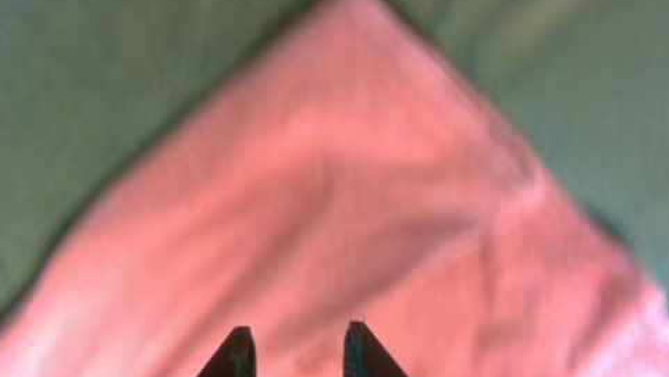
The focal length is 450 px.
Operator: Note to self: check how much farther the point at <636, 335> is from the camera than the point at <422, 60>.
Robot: 4.7 cm
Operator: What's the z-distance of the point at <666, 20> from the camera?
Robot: 19.8 cm
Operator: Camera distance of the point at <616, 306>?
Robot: 24.3 cm
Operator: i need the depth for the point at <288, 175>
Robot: 21.8 cm
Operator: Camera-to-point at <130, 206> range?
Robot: 22.3 cm
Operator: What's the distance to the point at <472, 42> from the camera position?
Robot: 20.0 cm
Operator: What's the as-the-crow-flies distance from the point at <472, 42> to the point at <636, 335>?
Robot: 17.9 cm
